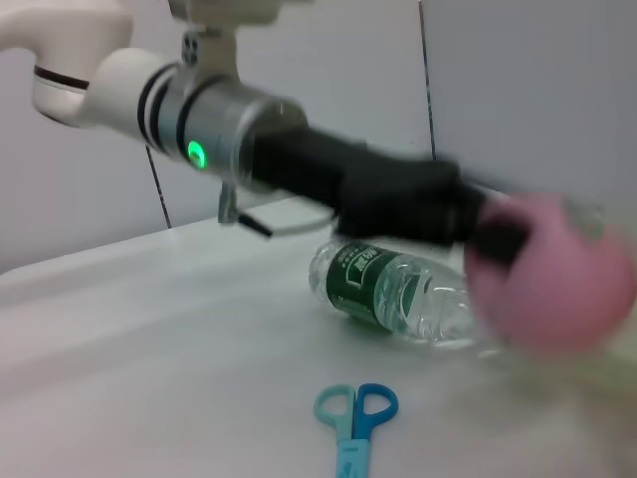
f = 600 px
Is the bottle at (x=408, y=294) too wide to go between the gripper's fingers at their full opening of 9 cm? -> no
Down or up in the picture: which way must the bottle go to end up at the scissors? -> down
